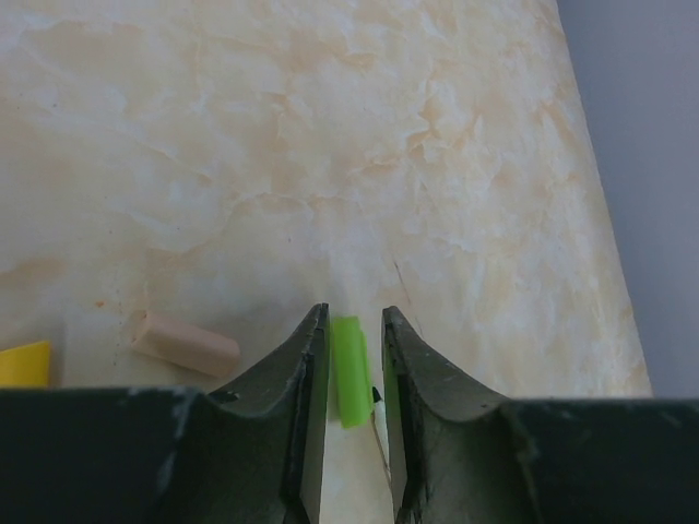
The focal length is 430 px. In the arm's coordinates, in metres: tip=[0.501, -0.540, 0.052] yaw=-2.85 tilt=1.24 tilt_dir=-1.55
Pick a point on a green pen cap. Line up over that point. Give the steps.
Green pen cap: pixel (347, 341)
Spot straight below the gripper: (317, 325)
Offset right in the picture ≈ 0.010 m
Offset up in the picture ≈ -0.005 m
Picture right, in the arm's axes = (cos(yaw), sin(yaw)) = (cos(-2.85), sin(-2.85)) = (-0.958, -0.287)
Picture up, in the arm's axes = (-sin(yaw), cos(yaw)) = (0.287, -0.958)
Move = offset right × picture right + offset up × picture up = 0.010 × (-0.958, -0.287) + (-0.005) × (0.287, -0.958) = (-0.011, 0.002) m
Target = tip + move = (0.501, -0.540) + (-0.011, 0.002) = (0.490, -0.538) m
Length of the move = √((-0.011)² + 0.002²) = 0.011 m
Lined up before the move (within 0.02 m)? 0.011 < 0.02, so yes
